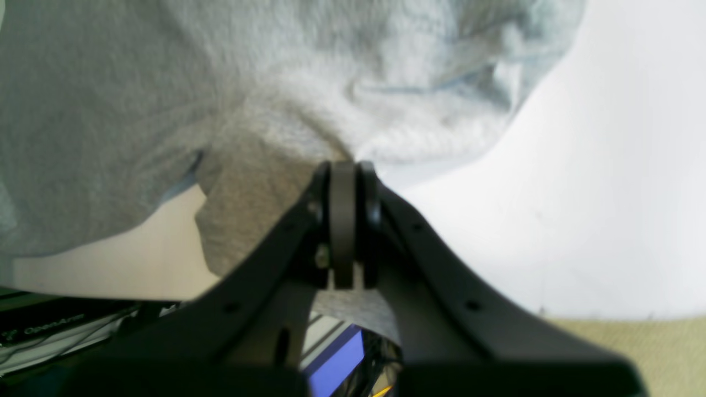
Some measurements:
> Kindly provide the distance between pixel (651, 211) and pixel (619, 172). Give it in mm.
19 millimetres
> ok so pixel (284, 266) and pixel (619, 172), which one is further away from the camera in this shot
pixel (619, 172)
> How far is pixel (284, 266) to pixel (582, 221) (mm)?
128 millimetres
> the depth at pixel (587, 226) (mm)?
127 millimetres
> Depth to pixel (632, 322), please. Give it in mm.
123 millimetres
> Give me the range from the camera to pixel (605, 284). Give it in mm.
126 millimetres
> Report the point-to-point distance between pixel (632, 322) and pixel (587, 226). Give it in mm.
43 millimetres
